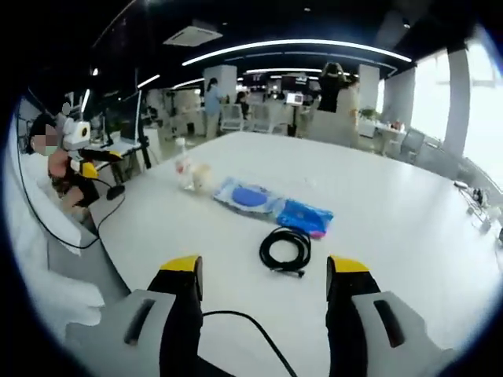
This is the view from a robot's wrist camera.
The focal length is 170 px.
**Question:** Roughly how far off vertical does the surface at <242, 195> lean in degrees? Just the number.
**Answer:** 88

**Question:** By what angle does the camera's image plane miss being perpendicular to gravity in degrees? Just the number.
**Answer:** 58

